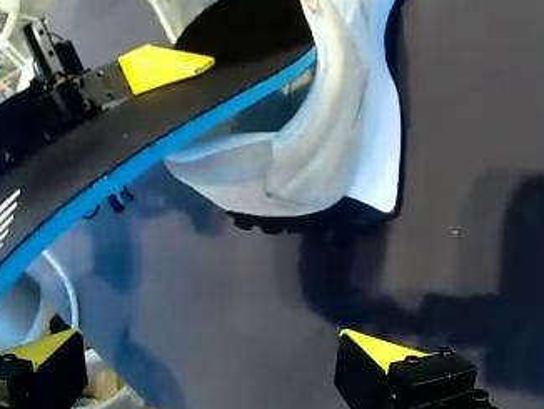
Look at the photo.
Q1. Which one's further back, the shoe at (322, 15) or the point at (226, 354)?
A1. Between the shoe at (322, 15) and the point at (226, 354), the more distant from the lens is the point at (226, 354).

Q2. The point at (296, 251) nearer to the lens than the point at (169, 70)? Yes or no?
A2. No

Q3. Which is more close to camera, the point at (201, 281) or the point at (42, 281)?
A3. Checking the point at (201, 281) against the point at (42, 281), the one with less depth is the point at (201, 281).

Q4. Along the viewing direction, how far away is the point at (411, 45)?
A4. The point at (411, 45) sits 8 in from the camera.

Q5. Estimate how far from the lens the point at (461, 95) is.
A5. The picture puts the point at (461, 95) at a depth of 7 in.

